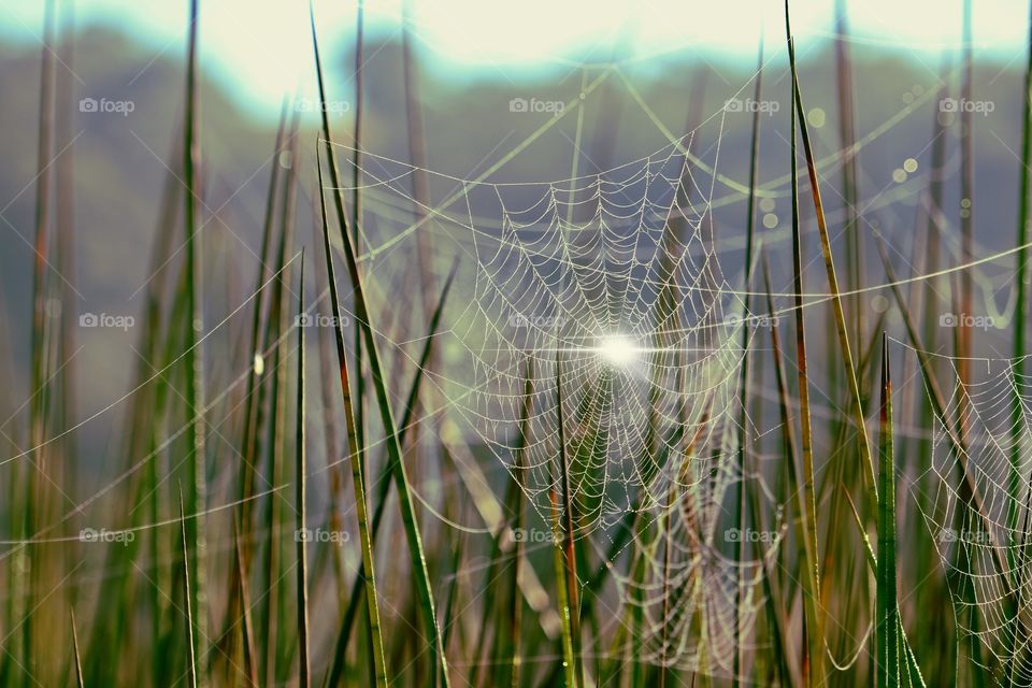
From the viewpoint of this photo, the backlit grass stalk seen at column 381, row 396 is 79 centimetres away.
